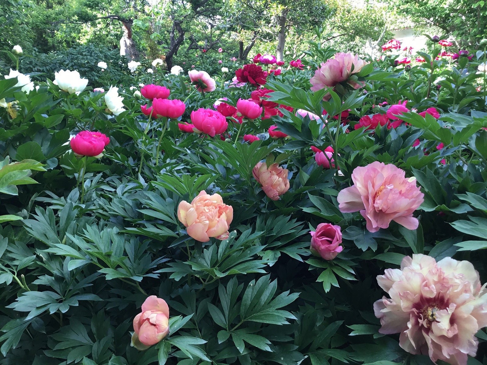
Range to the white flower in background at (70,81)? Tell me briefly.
I'd estimate 128.3 centimeters.
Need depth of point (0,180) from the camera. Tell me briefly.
The depth is 74.8 centimeters.
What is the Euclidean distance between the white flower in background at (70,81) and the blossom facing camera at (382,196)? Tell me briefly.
Just about 113.8 centimeters.
